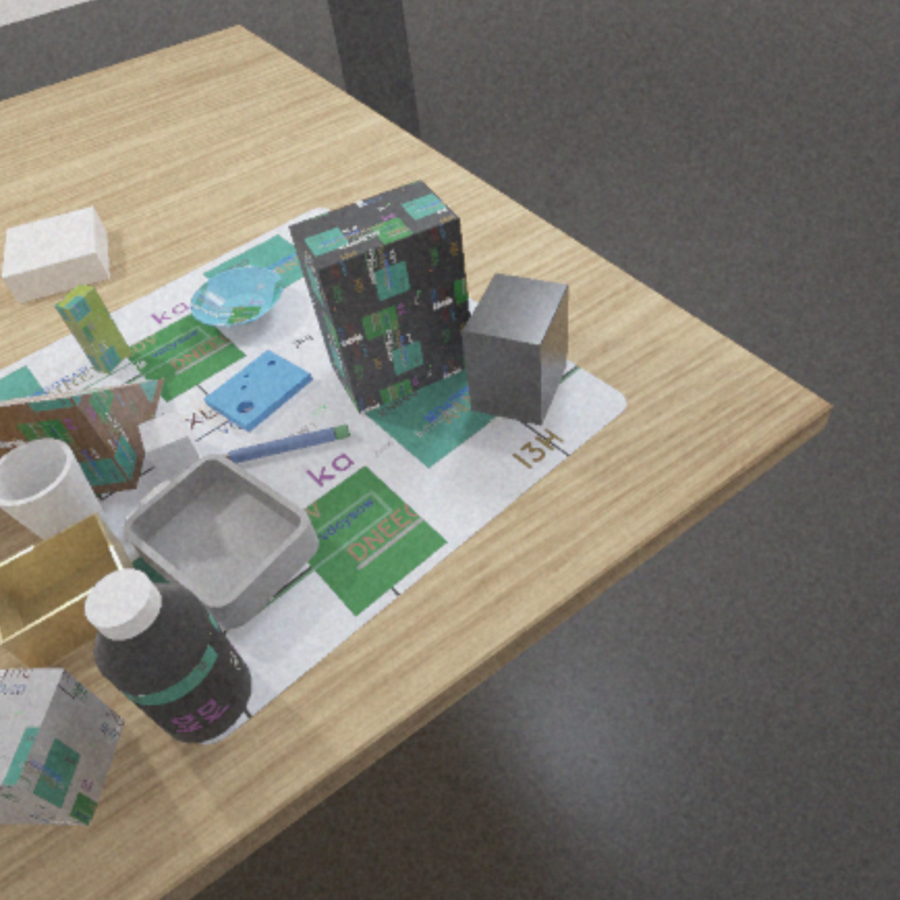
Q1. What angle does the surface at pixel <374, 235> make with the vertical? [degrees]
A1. 89°

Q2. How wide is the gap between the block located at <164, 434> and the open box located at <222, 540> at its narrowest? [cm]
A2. 2.4 cm

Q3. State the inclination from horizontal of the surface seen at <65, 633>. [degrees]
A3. 90°

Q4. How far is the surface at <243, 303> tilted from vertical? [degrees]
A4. 88°

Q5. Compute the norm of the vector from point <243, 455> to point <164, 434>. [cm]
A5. 5.8 cm

